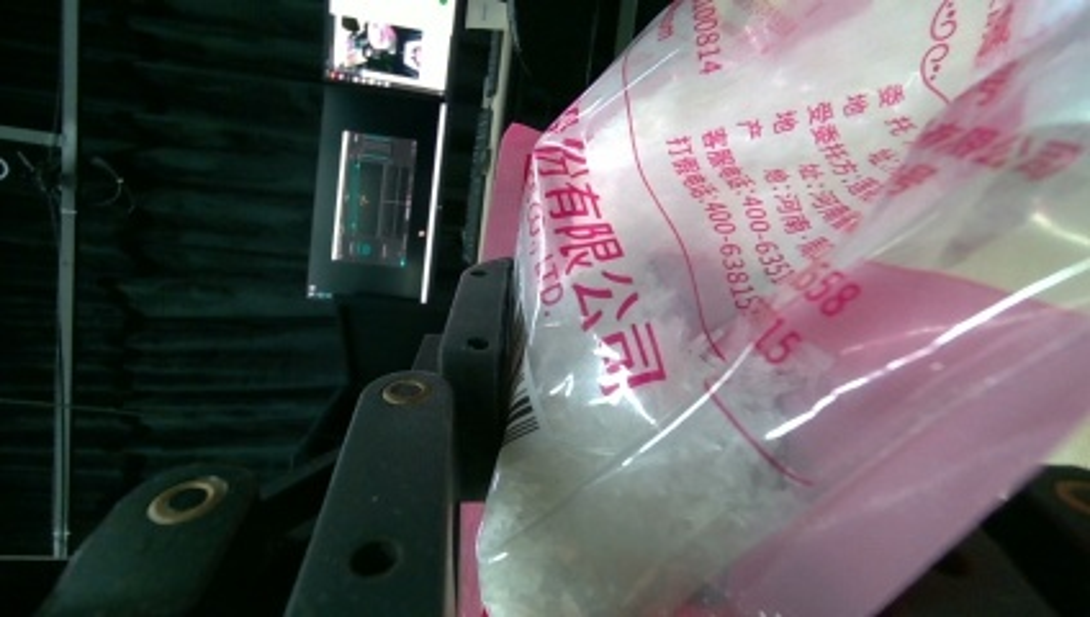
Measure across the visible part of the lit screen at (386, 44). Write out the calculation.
Real span ≈ 33.6 cm
Edges: (331, 42), (449, 47)
Span in the image = √((449 − 331)² + (47 − 42)²) = 118 px
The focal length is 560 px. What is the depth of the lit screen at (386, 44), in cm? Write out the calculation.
Depth = focal length × real span ÷ span in the image = 560 × 33.6 ÷ 118 = 159.5 cm
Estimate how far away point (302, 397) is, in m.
2.041
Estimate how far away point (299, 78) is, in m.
1.838
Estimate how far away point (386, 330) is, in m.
1.798
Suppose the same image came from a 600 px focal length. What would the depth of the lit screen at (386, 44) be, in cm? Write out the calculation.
Depth = focal length × real span ÷ span in the image = 600 × 33.6 ÷ 118 = 170.8 cm
